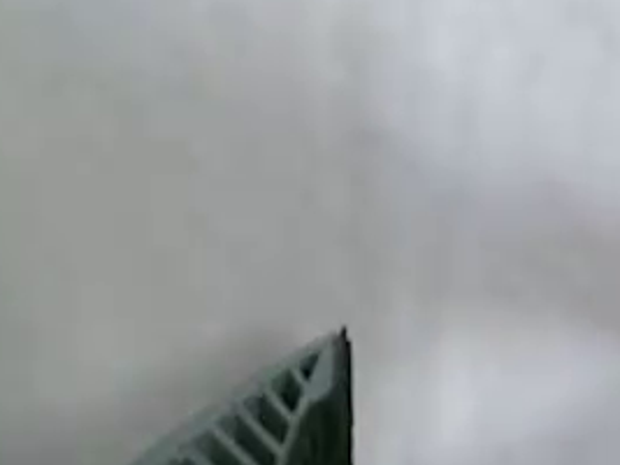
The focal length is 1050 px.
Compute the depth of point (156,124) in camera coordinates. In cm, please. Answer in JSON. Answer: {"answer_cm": 12.3}
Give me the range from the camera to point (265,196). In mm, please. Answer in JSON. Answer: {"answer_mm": 124}
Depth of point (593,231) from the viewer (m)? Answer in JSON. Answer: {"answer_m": 0.119}
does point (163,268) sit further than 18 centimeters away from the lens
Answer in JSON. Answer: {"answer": false}
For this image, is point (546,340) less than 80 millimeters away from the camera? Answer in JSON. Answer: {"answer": false}
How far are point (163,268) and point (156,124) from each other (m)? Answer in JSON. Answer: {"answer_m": 0.018}
